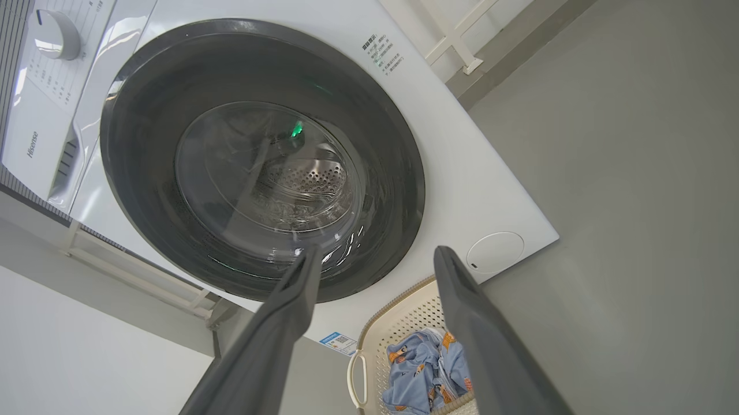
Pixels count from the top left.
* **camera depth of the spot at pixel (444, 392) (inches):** 18
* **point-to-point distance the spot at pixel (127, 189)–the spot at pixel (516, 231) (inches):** 25
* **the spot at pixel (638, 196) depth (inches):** 19
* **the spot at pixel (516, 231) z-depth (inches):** 20
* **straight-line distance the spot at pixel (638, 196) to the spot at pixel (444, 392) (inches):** 18
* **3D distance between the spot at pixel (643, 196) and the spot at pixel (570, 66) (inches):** 22
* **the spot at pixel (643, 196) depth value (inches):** 18
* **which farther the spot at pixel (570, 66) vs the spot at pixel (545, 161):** spot at pixel (570, 66)
